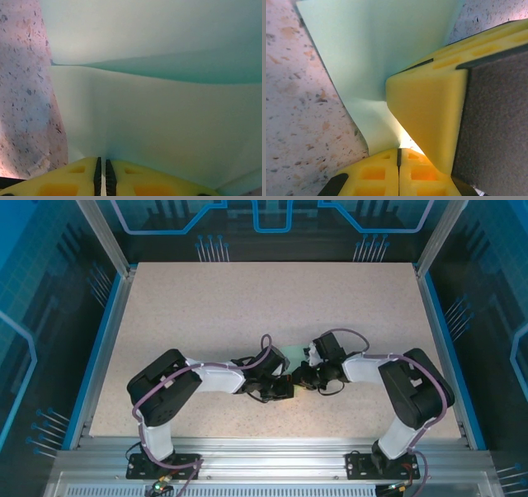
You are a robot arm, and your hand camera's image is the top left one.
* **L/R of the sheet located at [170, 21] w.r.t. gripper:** right
